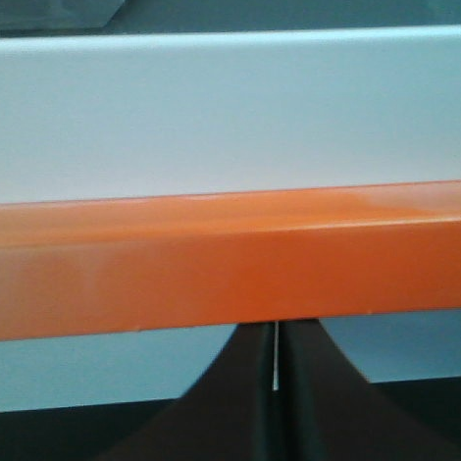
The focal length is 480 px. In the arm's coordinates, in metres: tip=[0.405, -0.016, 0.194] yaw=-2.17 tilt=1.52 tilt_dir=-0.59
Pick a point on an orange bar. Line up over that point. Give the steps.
Orange bar: at (287, 256)
Spot straight below the gripper: (277, 324)
Error right in the image: about 0.002 m
Error up in the image: about -0.011 m (as if seen from straight overhead; perspective puts the point's pixel above the landing spot)
Image right, in the arm's axes = (cos(yaw), sin(yaw)) = (cos(-2.17), sin(-2.17)) = (-0.564, -0.826)
Image up, in the arm's axes = (-sin(yaw), cos(yaw)) = (0.826, -0.564)
Move = error right * image right + error up * image up = 0.002 * (-0.564, -0.826) + (-0.011) * (0.826, -0.564) = (-0.010, 0.005) m
Target = tip + move = (0.405, -0.016) + (-0.010, 0.005) = (0.395, -0.011) m
Distance to move = sqrt((-0.010)^2 + 0.005^2) = 0.011 m
Lined up before moving (within 0.02 m)? 0.011 < 0.02, so yes
